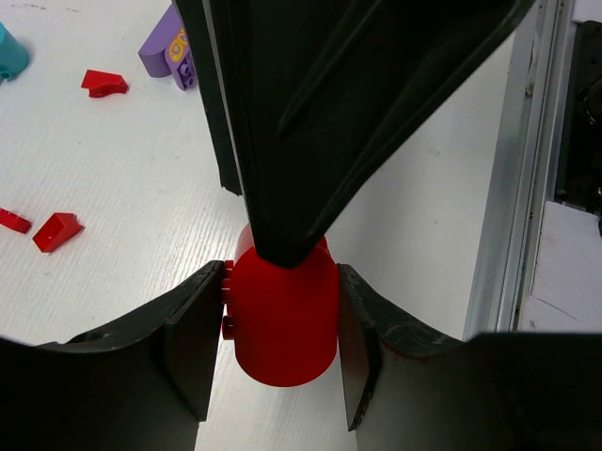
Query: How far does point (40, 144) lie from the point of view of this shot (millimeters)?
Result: Maybe 328 millimeters.
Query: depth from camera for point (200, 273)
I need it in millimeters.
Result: About 128 millimeters.
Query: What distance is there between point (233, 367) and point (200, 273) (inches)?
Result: The distance is about 7 inches.
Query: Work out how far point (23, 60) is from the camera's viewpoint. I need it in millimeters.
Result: 343 millimeters from the camera.
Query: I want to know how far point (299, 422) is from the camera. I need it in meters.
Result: Roughly 0.28 meters.
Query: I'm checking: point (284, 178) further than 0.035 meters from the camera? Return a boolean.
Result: True
